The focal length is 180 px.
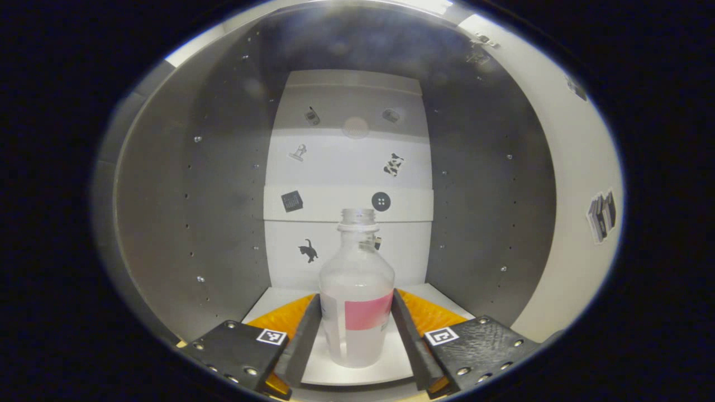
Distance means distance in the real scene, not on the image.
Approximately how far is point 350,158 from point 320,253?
0.24m

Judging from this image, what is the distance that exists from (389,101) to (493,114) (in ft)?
0.97

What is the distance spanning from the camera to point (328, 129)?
37.7cm

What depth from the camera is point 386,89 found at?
15.68 inches

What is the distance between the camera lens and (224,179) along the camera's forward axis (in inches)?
7.68

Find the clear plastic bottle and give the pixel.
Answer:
(357, 296)

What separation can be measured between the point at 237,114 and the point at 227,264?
0.827ft

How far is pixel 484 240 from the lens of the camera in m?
0.22

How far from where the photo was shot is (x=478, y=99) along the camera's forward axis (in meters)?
0.20

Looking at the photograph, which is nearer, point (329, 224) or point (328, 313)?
point (328, 313)

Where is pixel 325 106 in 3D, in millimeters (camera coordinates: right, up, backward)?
(-78, 274, -379)

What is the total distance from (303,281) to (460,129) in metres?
0.49

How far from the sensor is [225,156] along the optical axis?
0.19 m

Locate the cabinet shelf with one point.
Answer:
(357,374)

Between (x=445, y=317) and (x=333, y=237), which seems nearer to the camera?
(x=445, y=317)

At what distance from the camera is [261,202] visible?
340 mm

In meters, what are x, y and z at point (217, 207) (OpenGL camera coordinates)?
(-0.180, -0.005, -0.179)

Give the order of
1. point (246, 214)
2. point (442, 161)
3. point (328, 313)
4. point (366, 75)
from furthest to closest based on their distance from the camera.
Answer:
point (366, 75)
point (442, 161)
point (246, 214)
point (328, 313)

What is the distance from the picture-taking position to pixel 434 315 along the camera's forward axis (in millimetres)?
89
